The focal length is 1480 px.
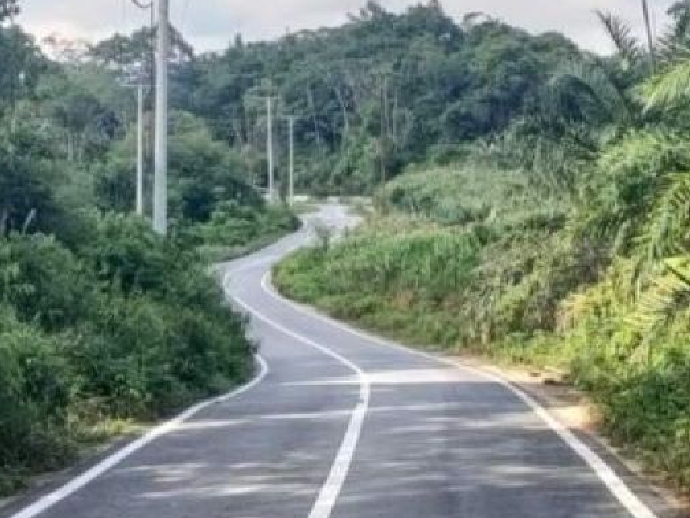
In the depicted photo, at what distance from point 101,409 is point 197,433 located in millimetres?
2475

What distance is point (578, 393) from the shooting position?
23504 millimetres

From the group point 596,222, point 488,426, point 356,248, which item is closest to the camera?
point 488,426

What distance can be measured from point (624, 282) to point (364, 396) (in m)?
5.32

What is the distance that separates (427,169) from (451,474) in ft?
203

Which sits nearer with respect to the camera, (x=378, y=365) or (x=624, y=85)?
(x=624, y=85)

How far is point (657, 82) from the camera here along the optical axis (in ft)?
46.8

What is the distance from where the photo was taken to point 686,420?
41.6ft

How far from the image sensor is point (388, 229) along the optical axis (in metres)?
66.1

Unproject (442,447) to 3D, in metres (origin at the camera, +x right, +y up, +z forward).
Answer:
(0.98, -1.89, 14.85)

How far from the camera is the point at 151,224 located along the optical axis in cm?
3229

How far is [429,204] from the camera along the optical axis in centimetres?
6520

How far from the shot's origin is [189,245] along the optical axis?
107ft

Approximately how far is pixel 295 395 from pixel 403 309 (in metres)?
29.7

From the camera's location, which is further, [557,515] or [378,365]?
[378,365]

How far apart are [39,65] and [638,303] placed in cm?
1242

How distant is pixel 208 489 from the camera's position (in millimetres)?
11623

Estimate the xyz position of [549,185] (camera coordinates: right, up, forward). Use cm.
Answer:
(399, 143, 2882)

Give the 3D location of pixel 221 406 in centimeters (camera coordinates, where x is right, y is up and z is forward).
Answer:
(-181, -214, 2155)

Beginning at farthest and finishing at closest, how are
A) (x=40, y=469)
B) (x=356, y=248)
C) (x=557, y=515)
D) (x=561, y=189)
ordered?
(x=356, y=248) > (x=561, y=189) > (x=40, y=469) > (x=557, y=515)

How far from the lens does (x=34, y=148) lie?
24219 mm

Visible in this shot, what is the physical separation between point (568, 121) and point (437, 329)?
21.4 metres

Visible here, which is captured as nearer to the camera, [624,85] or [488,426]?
[488,426]
